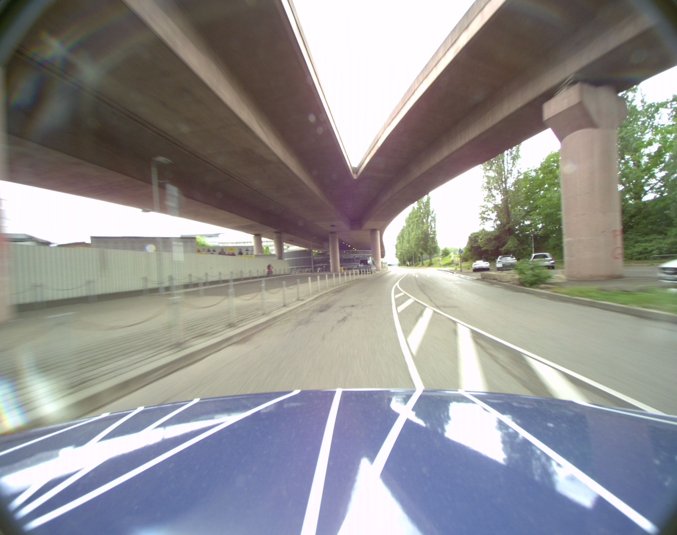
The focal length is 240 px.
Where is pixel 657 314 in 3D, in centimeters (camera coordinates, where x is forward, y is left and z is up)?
(594, -794, -110)

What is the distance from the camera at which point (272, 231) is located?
161 ft

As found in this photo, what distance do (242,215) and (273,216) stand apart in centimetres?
1028

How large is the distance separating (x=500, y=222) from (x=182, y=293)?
38697mm

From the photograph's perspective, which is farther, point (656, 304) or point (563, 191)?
point (563, 191)

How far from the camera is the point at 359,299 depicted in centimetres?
1103

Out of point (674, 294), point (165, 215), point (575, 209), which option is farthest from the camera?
point (575, 209)

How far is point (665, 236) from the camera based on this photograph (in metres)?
21.0

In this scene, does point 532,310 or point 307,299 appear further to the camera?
point 307,299

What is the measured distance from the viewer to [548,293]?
32.2 feet

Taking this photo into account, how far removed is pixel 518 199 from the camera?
33.8 metres

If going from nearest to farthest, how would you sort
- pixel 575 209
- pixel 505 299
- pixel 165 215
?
pixel 165 215 < pixel 505 299 < pixel 575 209

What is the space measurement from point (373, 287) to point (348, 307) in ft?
21.6

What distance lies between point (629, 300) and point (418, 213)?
72.3m

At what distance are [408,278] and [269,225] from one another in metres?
29.6

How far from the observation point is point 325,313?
866cm

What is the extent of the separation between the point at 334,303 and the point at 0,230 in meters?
10.1

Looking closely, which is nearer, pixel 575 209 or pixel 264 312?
pixel 264 312

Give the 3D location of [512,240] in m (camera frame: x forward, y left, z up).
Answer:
(33.40, -24.22, 4.09)

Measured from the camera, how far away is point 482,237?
132ft

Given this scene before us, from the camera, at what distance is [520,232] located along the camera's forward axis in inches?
1355

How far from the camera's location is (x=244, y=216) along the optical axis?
36.3m

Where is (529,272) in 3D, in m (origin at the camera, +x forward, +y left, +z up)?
(11.28, -9.00, -0.13)
